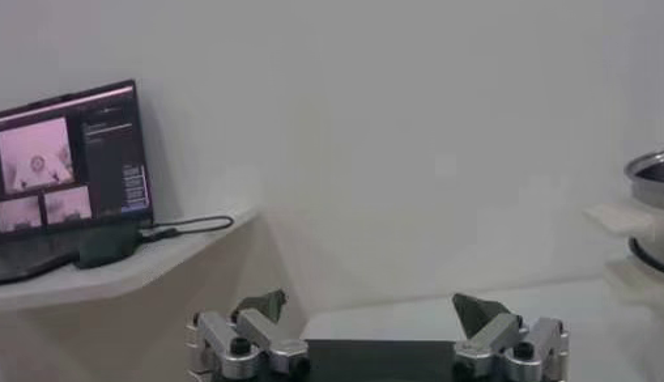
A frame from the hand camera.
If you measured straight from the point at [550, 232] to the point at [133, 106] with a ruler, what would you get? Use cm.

approx. 74.3 cm

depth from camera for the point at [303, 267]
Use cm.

approx. 78.3 cm

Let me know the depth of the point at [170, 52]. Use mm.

approx. 780 mm

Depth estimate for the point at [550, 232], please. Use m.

approx. 0.697 m

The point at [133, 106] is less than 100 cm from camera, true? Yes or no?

yes

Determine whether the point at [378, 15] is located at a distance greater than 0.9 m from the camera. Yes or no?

no

